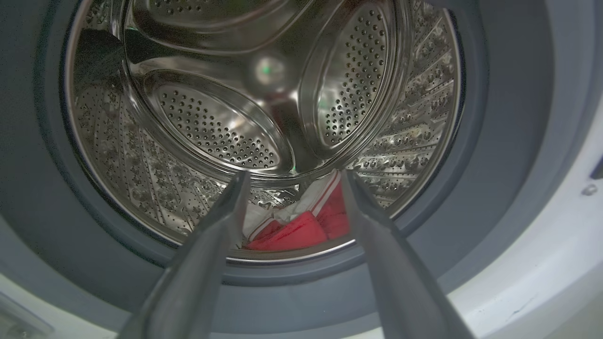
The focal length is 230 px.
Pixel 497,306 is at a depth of 21 cm.
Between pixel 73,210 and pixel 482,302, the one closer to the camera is pixel 73,210.
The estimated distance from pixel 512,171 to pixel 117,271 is 29 cm.
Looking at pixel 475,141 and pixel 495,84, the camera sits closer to pixel 495,84.
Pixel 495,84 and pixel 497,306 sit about 21 cm from each other.
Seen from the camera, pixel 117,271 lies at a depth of 17 cm.
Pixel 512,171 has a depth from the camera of 15 cm.
